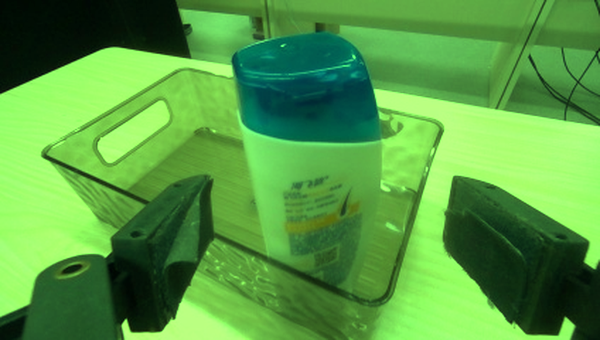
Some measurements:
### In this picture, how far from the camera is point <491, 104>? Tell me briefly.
That's 143.4 centimetres.

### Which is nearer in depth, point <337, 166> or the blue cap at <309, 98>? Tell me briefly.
The blue cap at <309, 98> is closest.

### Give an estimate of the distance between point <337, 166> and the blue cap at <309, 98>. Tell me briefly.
Around 3.1 centimetres.

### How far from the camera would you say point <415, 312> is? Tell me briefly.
I'd say 20.2 centimetres.

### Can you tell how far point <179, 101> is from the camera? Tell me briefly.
Close to 32.2 centimetres.

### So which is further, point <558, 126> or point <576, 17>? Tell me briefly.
Point <576, 17> is the farther one.

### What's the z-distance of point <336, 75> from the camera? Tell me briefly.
The camera is 9.2 centimetres from point <336, 75>.

